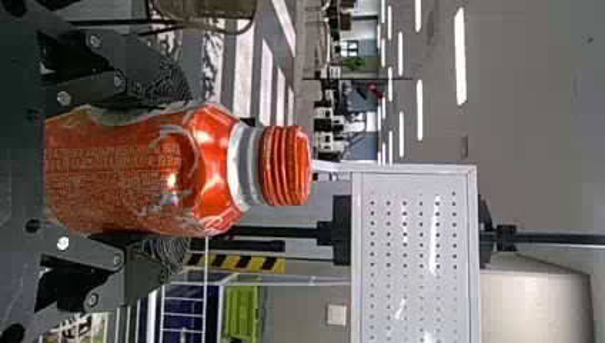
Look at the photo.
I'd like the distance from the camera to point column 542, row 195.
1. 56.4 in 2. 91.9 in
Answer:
2.
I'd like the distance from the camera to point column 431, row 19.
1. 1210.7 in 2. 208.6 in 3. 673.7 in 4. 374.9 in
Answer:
2.
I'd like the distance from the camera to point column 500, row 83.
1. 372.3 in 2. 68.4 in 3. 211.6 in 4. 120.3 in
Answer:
4.
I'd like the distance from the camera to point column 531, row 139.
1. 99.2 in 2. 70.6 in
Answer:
1.
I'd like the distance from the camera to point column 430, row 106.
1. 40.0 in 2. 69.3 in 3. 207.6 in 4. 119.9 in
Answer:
3.
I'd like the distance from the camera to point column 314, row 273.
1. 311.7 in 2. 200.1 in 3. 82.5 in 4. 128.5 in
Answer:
3.
